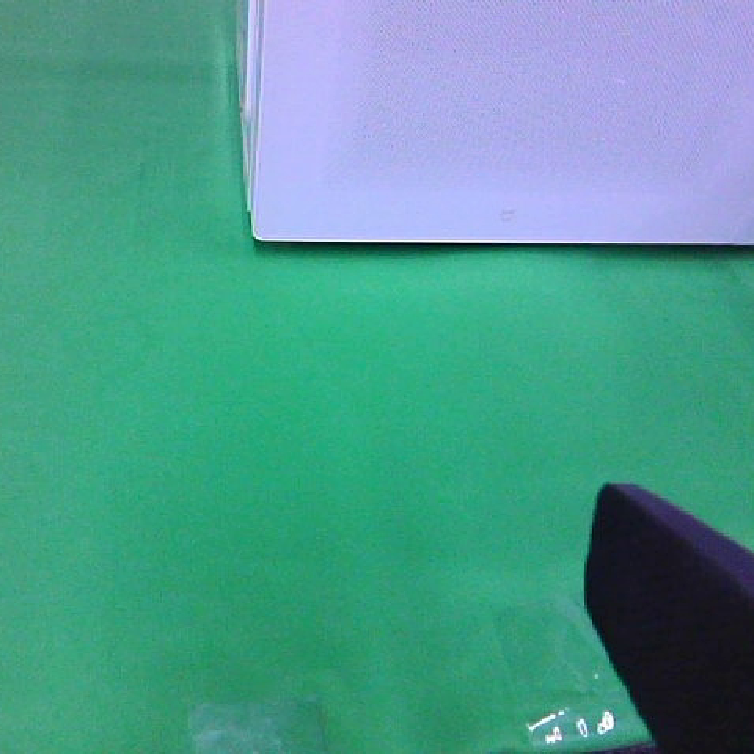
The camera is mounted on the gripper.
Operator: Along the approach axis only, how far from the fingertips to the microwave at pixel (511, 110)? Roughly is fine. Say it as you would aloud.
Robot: Three hundred sixty-six millimetres.
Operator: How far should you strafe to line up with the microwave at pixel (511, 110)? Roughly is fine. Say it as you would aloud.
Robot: One hundred thirty-five millimetres to the right.
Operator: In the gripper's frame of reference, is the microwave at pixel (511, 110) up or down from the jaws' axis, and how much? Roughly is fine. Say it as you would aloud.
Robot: Thirty-eight millimetres up.
